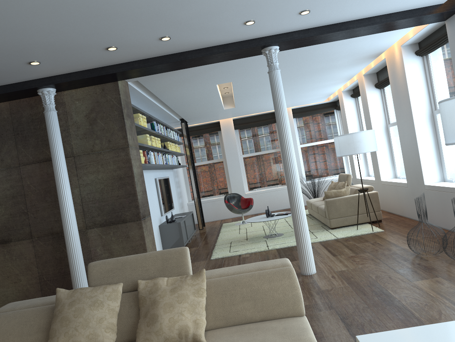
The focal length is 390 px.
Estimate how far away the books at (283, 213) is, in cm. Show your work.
Edge pixels: (274, 215), (290, 214)
Actual size ≈ 31.6 cm
Apparent size = √((290 − 274)² + (215 − 214)²) = 16 px
Depth = focal length × actual size / apparent size = 390 × 31.6 / 16 = 770.2 cm
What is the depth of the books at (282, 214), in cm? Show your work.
Edge pixels: (274, 215), (290, 214)
Actual size ≈ 32.0 cm
Apparent size = √((290 − 274)² + (215 − 214)²) = 16 px
Depth = focal length × actual size / apparent size = 390 × 32.0 / 16 = 780.0 cm
